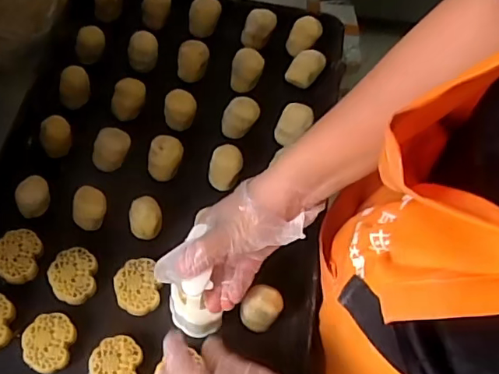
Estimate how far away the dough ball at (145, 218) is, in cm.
60.0
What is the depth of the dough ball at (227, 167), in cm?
63.8
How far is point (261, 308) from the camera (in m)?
0.528
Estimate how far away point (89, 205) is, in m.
0.589
